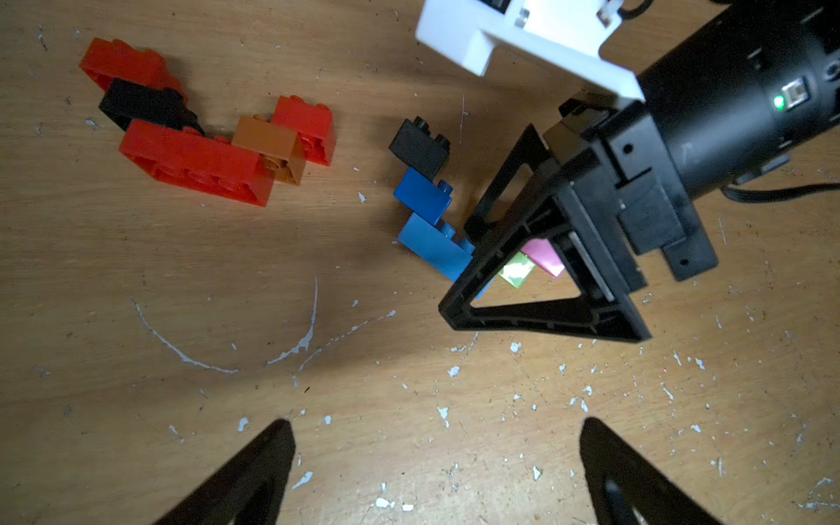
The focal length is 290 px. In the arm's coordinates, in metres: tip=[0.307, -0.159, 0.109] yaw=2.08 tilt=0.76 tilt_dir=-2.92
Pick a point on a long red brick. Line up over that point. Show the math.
Long red brick: at (195, 165)
Where the gripper would land: (388, 389)
Gap right in the image ≈ -0.114 m
Gap up in the image ≈ 0.116 m
Image right, in the arm's axes = (cos(yaw), sin(yaw)) = (cos(2.08), sin(2.08)) = (-0.487, 0.873)
Image up, in the arm's axes = (-sin(yaw), cos(yaw)) = (-0.873, -0.487)
Move = gap right × image right + gap up × image up = -0.114 × (-0.487, 0.873) + 0.116 × (-0.873, -0.487) = (-0.046, -0.156) m
New position = tip + move = (0.307, -0.159) + (-0.046, -0.156) = (0.261, -0.315) m
Distance to move = √((-0.046)² + (-0.156)²) = 0.163 m
Lined up already (within 0.02 m)? 0.163 ≥ 0.02, so no
